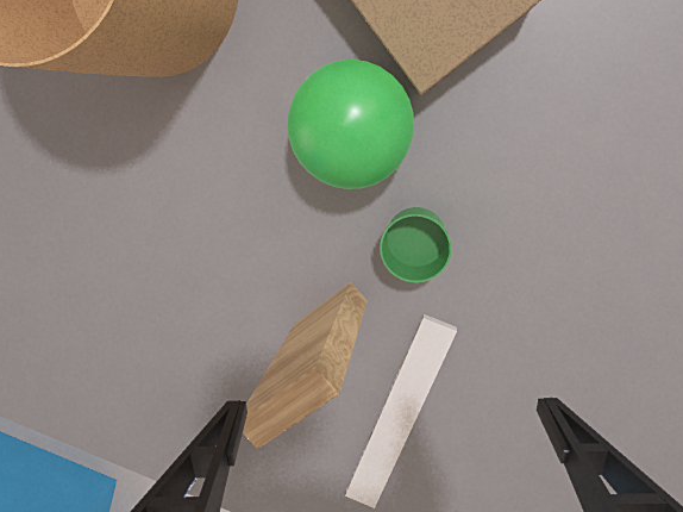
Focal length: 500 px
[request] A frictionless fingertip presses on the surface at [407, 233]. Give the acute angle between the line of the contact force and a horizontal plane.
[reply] 90 deg
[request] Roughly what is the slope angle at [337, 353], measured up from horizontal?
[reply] 90 deg
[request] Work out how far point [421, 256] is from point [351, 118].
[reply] 10.8 centimetres
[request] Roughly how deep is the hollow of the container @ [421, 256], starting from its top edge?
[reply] 2.1 centimetres
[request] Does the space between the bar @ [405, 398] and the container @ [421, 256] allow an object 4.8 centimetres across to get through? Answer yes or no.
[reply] no
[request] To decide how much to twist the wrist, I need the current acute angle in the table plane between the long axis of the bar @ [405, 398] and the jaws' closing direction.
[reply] 69 deg
